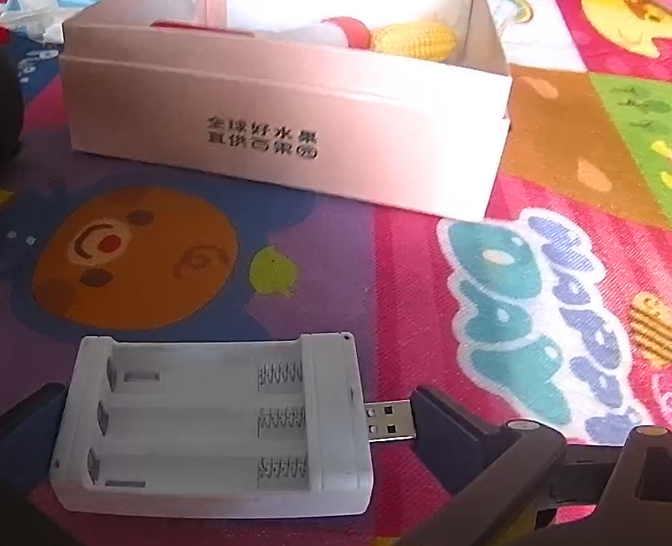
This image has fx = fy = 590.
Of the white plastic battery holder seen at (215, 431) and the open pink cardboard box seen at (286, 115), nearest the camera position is the white plastic battery holder.
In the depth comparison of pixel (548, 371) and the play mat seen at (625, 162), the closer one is pixel (548, 371).
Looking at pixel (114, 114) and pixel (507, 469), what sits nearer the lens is pixel (507, 469).
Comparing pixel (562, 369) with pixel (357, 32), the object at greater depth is pixel (357, 32).
